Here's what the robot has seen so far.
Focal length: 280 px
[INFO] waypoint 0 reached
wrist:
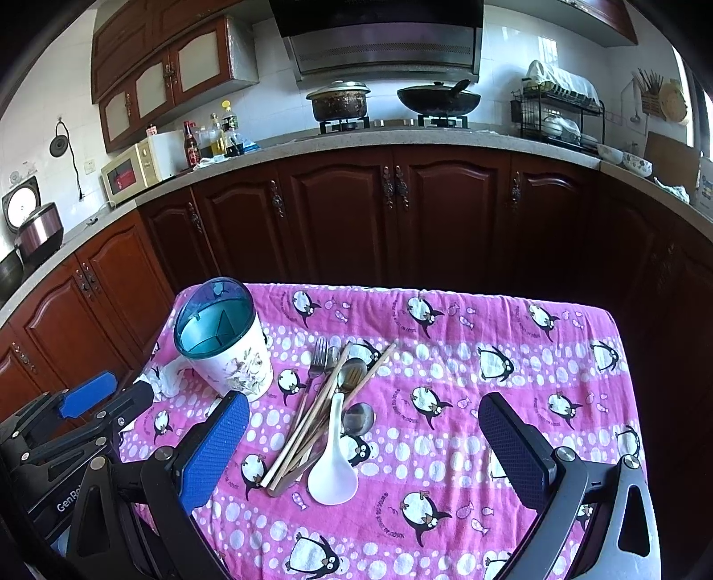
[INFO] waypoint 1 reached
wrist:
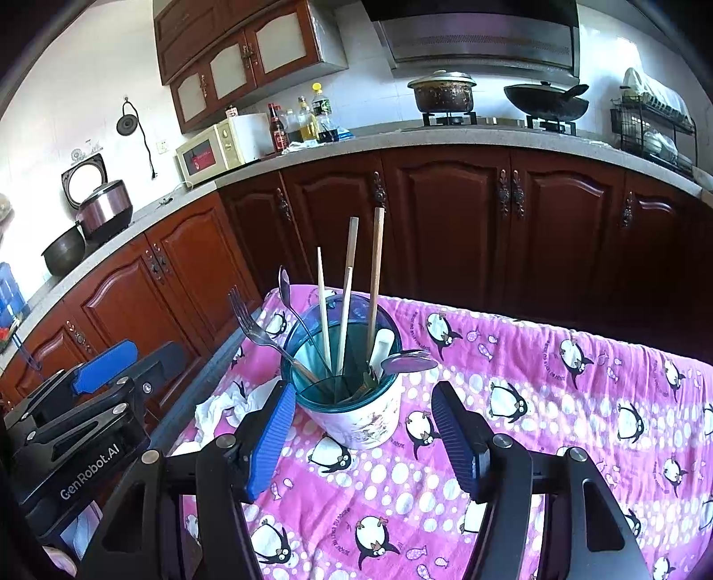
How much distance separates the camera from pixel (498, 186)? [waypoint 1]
662 millimeters
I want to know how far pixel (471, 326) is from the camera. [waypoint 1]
341 millimeters
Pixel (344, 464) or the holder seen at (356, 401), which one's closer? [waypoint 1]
the holder seen at (356, 401)
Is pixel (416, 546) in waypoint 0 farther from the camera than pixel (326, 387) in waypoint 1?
no
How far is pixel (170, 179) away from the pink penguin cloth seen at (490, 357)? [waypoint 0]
1505 millimeters
